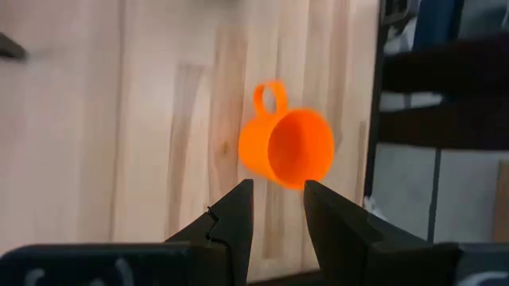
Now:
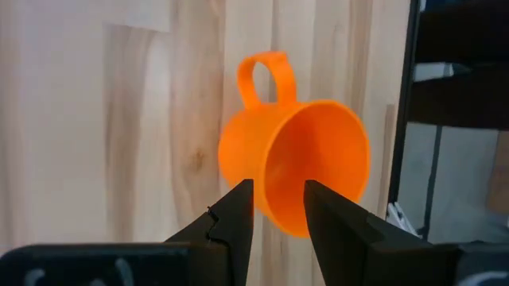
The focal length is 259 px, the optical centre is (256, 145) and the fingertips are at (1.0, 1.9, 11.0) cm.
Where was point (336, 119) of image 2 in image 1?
[310, 122]
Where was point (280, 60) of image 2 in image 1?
[278, 85]
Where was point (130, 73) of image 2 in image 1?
[188, 94]
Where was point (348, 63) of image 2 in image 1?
[329, 91]
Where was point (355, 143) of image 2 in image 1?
[323, 139]
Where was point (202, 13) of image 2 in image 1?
[232, 57]
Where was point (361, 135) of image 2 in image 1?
[328, 134]
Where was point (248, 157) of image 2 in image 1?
[256, 149]
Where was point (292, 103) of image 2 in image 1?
[285, 110]
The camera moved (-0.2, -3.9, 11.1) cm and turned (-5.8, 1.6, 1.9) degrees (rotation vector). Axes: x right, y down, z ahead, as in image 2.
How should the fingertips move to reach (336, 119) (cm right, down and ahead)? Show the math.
Match in image 1: (310, 122)
Lens distortion: small
With the camera's turn undone = (310, 122) rotated by (5.8, -1.6, -1.9) degrees = (302, 94)
Shift in x = 302 - 336 = -34 px
Pixels from centre = 302 - 256 = 46 px
Depth = (focal length × move right - pixels from centre × move ahead) / shift = (259 × (-0.2) - 46 × 11.1) / (-34) = (-51.8 - 510.6) / (-34) = -562.4 / (-34) = 16.5 cm
Right of the camera = (x - centre x) × depth / focal length = (336 - 256) × 16.5 / 259 = 5.1 cm
Down from the camera = (y - centre y) × depth / focal length = (119 - 145) × 16.5 / 259 = -1.7 cm
Offset = (right, down, depth) - fingertips = (5.1, -1.7, 16.5) - (1.0, 1.9, 11.0) = (4.1, -3.6, 5.5) cm
Between the fingers? no
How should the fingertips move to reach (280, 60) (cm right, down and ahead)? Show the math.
Match in image 1: (278, 85)
Lens distortion: small, but there's too little parallax to triangulate reliably
Depth by eye ≈ 15.1 cm
Right of the camera = (x - centre x) × depth / focal length = (280 - 256) × 15.1 / 259 = 1.4 cm
Down from the camera = (y - centre y) × depth / focal length = (60 - 145) × 15.1 / 259 = -5.0 cm
Offset = (right, down, depth) - fingertips = (1.4, -5.0, 15.1) - (1.0, 1.9, 11.0) = (0.4, -6.9, 4.1) cm
Between the fingers? no
